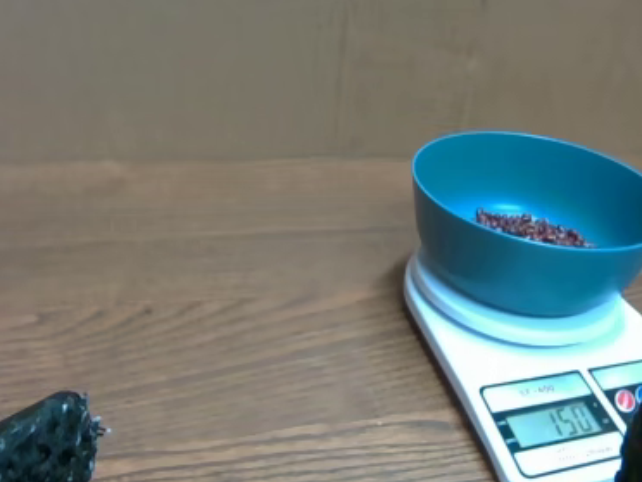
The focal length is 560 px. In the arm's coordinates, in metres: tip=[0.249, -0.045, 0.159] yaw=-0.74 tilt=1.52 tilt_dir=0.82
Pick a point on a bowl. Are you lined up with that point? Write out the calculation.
Bowl: pixel (541, 225)
Spot straight below the gripper: below the picture
Gap right in the picture: about 0.145 m
Gap up in the picture: about 0.307 m
Picture right, in the arm's axes = (cos(yaw), sin(yaw)) = (cos(-0.74), sin(-0.74)) = (0.738, -0.674)
Picture up, in the arm's axes = (-sin(yaw), cos(yaw)) = (0.674, 0.738)
Move = gap right * picture right + gap up * picture up = 0.145 * (0.738, -0.674) + 0.307 * (0.674, 0.738) = (0.314, 0.129) m
Target = tip + move = (0.249, -0.045) + (0.314, 0.129) = (0.563, 0.084) m
Distance to move = sqrt(0.314^2 + 0.129^2) = 0.339 m
Lined up (within 0.02 m)? 0.339 >= 0.02, so no
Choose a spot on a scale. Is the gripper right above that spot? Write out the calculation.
Scale: pixel (573, 406)
Spot straight below the gripper: below the picture
Gap right in the picture: about 0.132 m
Gap up in the picture: about 0.157 m
Picture right, in the arm's axes = (cos(yaw), sin(yaw)) = (cos(-0.74), sin(-0.74)) = (0.738, -0.674)
Picture up, in the arm's axes = (-sin(yaw), cos(yaw)) = (0.674, 0.738)
Move = gap right * picture right + gap up * picture up = 0.132 * (0.738, -0.674) + 0.157 * (0.674, 0.738) = (0.203, 0.027) m
Target = tip + move = (0.249, -0.045) + (0.203, 0.027) = (0.452, -0.018) m
Distance to move = sqrt(0.203^2 + 0.027^2) = 0.205 m
Lined up (within 0.02 m)? 0.205 >= 0.02, so no
